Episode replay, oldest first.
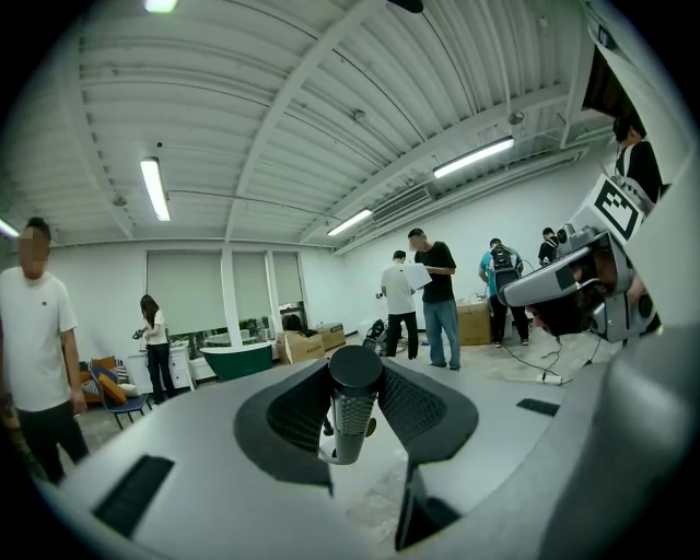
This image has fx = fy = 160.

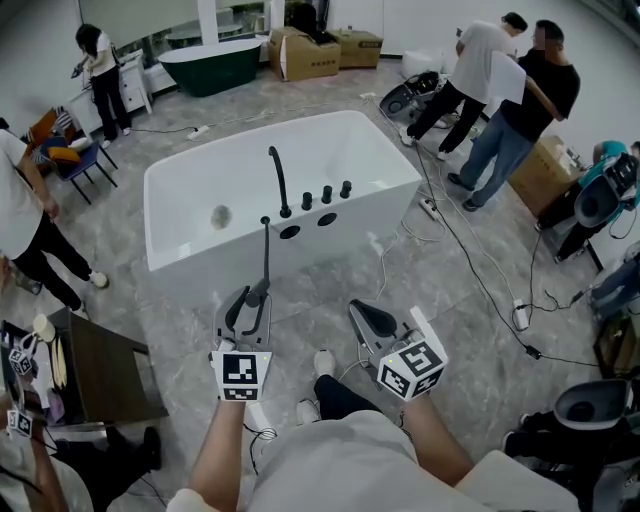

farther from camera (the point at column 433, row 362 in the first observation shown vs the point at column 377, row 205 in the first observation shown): The point at column 377, row 205 in the first observation shown
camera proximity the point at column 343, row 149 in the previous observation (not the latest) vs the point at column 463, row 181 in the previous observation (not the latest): The point at column 343, row 149 in the previous observation (not the latest)
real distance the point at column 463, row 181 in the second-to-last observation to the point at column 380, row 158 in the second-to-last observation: 1.90 metres
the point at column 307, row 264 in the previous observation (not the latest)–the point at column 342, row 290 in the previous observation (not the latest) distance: 1.28 metres
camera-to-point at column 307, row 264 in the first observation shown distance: 4.12 metres
